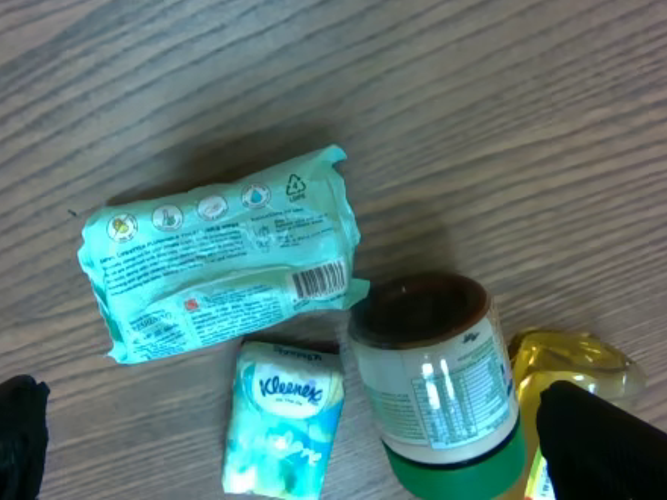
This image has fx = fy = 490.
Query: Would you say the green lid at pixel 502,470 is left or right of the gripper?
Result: Right.
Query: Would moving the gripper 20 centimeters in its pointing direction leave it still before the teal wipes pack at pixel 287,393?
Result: No.
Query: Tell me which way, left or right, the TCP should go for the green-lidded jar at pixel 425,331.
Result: Right.
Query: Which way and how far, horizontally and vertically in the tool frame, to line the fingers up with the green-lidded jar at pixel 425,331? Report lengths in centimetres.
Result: 4.9 centimeters to the right, then 5.2 centimeters down.
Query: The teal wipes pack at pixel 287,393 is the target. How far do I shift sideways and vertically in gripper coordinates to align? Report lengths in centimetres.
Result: 0.9 centimeters to the left, then 9.7 centimeters down.
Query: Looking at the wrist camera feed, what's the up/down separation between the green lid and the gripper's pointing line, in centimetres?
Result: 11.3 centimeters down.
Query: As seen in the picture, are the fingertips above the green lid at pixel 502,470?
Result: Yes.
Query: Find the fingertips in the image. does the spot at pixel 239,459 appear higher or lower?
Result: Lower.
